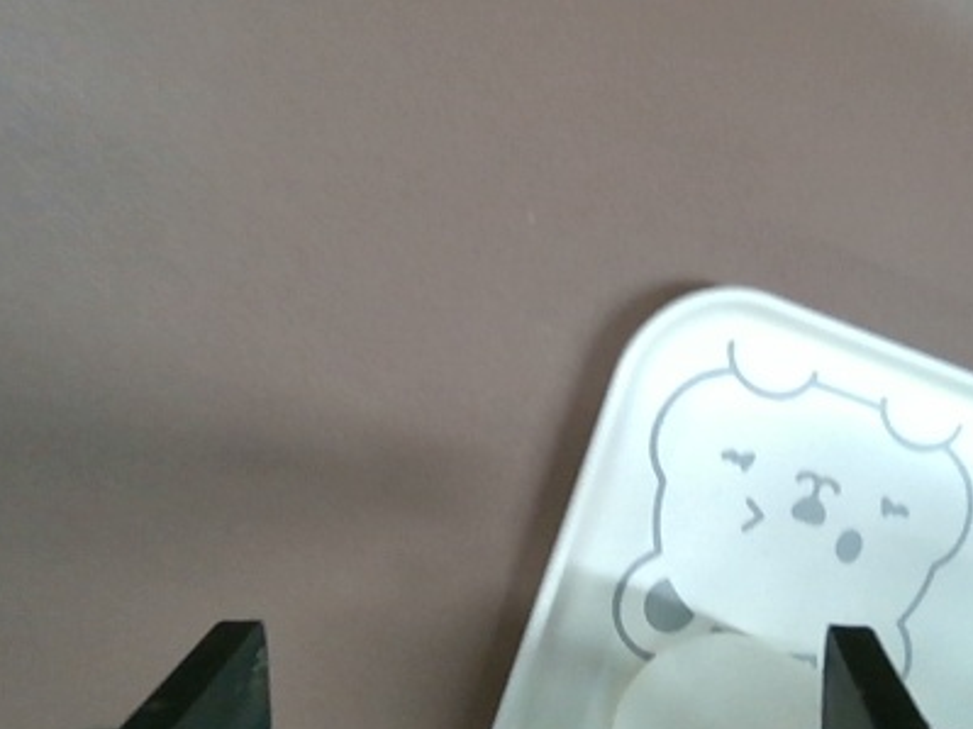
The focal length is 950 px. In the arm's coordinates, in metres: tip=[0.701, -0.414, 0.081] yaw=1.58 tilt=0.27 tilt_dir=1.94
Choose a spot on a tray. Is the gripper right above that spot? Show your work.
Tray: pixel (579, 540)
Spot straight below the gripper: (485, 562)
Offset right in the picture ≈ 0.023 m
Offset up in the picture ≈ 0.006 m
Picture right, in the arm's axes = (cos(yaw), sin(yaw)) = (cos(1.58), sin(1.58)) = (-0.009, 1.000)
Picture up, in the arm's axes = (-sin(yaw), cos(yaw)) = (-1.000, -0.009)
Move = offset right × picture right + offset up × picture up = 0.023 × (-0.009, 1.000) + 0.006 × (-1.000, -0.009) = (-0.006, 0.023) m
Goal = tip + move = (0.701, -0.414) + (-0.006, 0.023) = (0.695, -0.391) m
Distance to move = √((-0.006)² + 0.023²) = 0.024 m
Lined up (within 0.02 m)? 0.024 ≥ 0.02, so no
